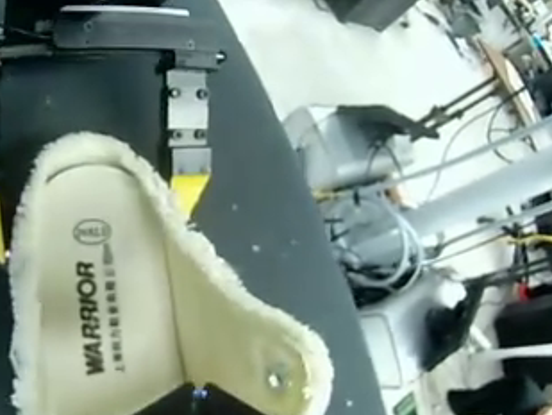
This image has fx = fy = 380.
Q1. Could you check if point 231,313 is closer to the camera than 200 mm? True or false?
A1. true

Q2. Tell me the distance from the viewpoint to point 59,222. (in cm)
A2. about 14.7 cm

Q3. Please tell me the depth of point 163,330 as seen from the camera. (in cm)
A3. about 16.3 cm

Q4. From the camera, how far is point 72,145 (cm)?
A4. about 14.8 cm

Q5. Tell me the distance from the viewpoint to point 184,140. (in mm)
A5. about 175 mm

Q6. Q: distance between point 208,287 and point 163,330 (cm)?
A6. about 3.6 cm

